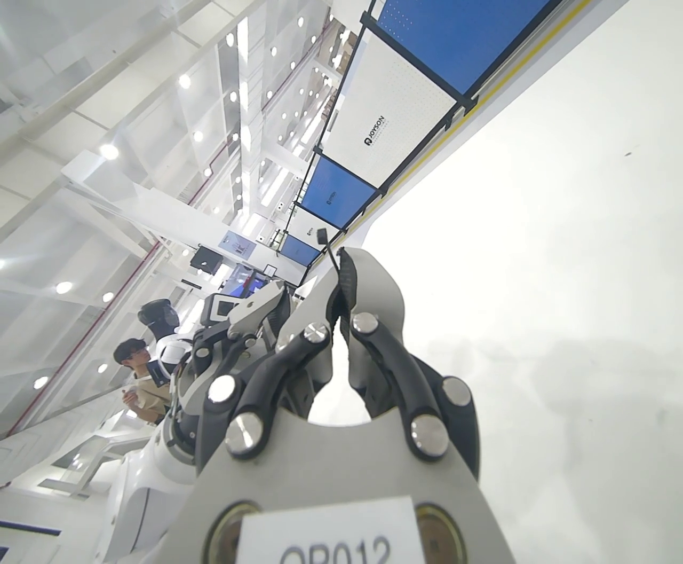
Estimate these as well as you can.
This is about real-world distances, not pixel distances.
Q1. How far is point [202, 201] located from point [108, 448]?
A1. Roughly 4.72 metres

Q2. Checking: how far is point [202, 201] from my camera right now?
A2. Roughly 4.59 metres

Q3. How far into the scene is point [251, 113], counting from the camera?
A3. Roughly 4.44 metres

